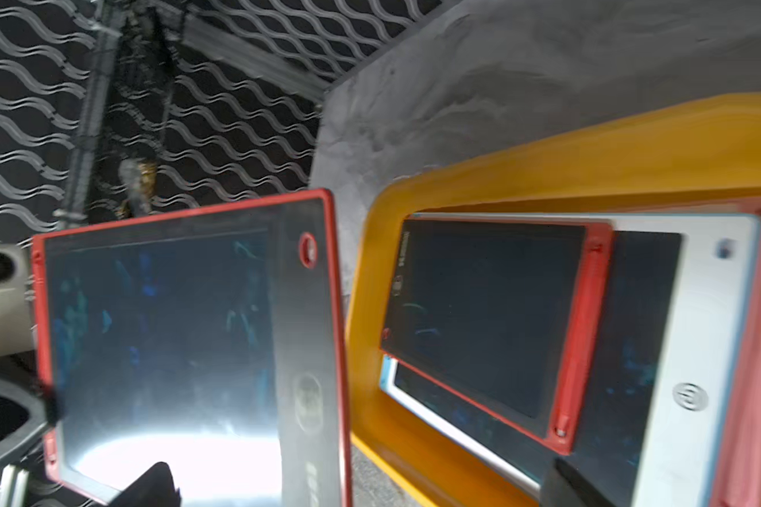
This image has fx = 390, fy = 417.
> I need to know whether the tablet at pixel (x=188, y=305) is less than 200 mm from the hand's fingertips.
Yes
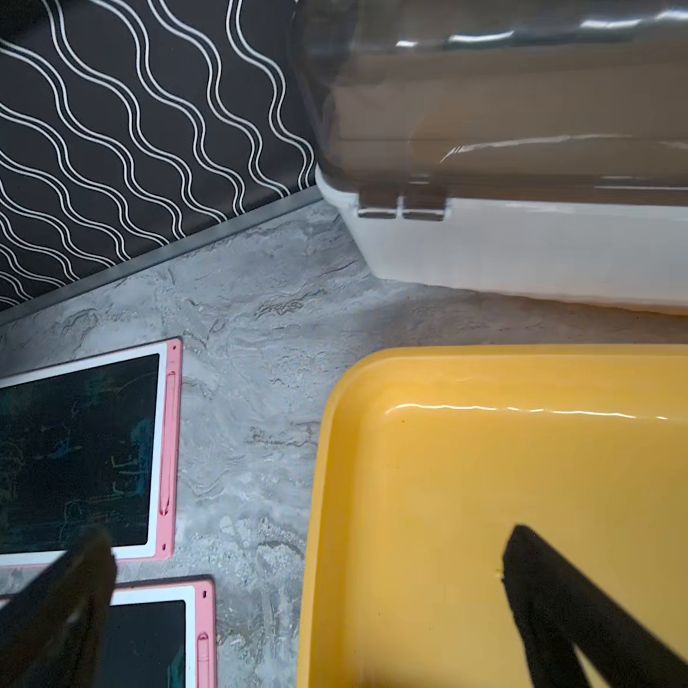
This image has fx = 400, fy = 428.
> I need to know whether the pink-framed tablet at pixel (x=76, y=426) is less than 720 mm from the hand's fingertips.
Yes
